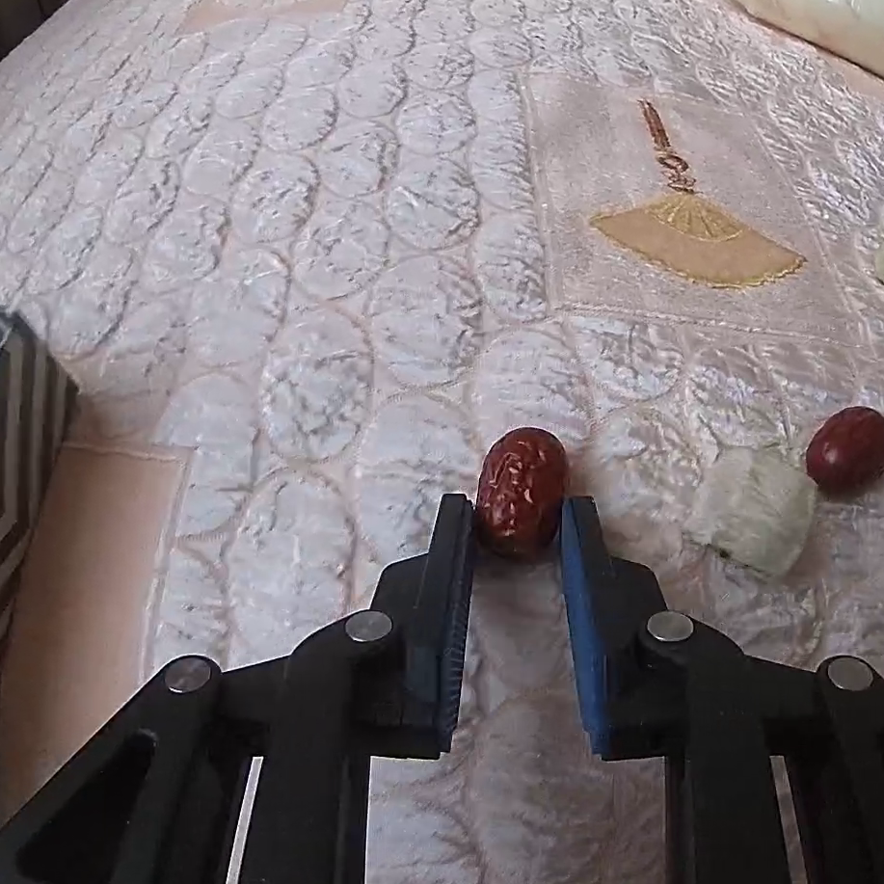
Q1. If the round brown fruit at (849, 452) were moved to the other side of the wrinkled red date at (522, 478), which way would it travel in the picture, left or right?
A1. left

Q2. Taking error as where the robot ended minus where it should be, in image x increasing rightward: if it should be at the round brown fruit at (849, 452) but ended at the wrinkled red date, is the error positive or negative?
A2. negative

